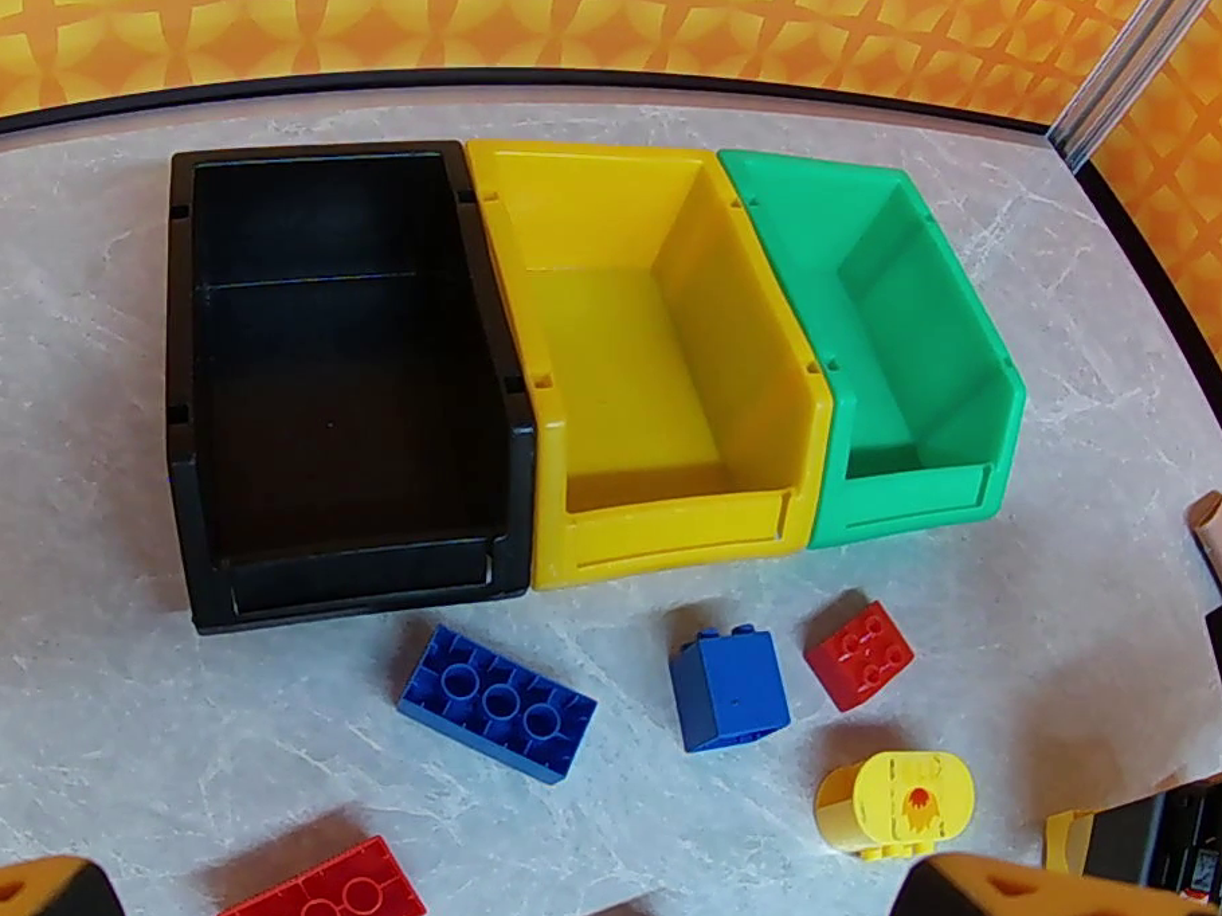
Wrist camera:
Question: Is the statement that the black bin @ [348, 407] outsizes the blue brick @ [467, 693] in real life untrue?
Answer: no

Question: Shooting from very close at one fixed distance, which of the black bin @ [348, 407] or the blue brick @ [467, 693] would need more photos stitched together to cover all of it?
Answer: the black bin

